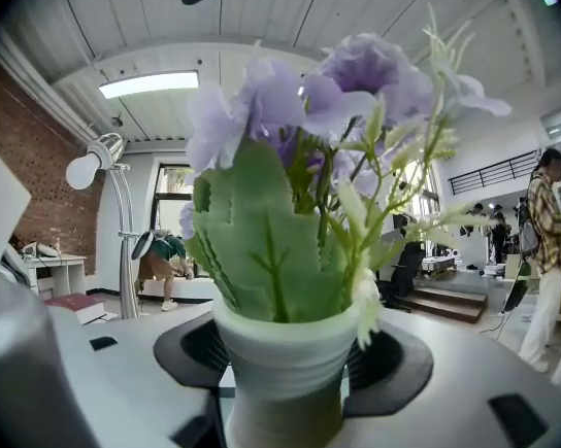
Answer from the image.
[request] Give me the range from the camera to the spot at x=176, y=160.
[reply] 2.6 meters
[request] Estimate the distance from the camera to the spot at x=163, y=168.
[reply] 2.7 meters
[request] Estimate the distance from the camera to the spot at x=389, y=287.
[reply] 1.7 meters
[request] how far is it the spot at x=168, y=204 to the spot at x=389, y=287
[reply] 3.9 meters
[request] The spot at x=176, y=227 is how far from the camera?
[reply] 2.7 meters
